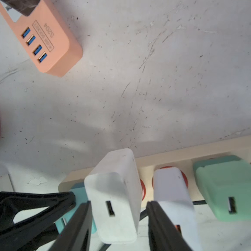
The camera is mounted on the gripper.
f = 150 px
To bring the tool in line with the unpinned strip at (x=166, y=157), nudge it right.
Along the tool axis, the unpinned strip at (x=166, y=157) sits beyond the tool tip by 7.3 centimeters.
